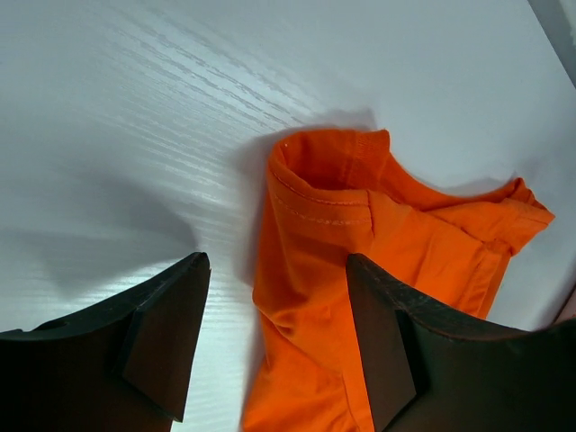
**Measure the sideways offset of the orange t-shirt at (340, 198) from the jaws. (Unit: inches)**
Looks like 1.0 in right.

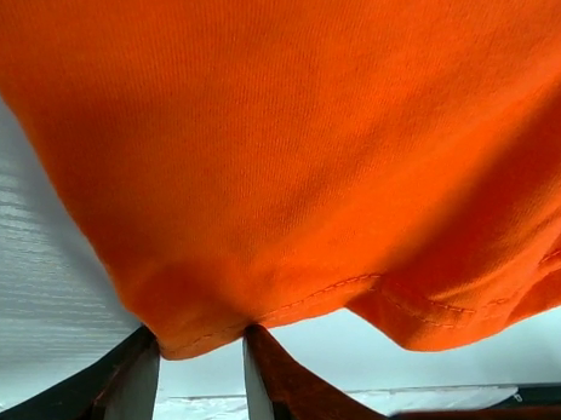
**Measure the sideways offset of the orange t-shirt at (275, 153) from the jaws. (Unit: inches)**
Looks like 0.7 in right.

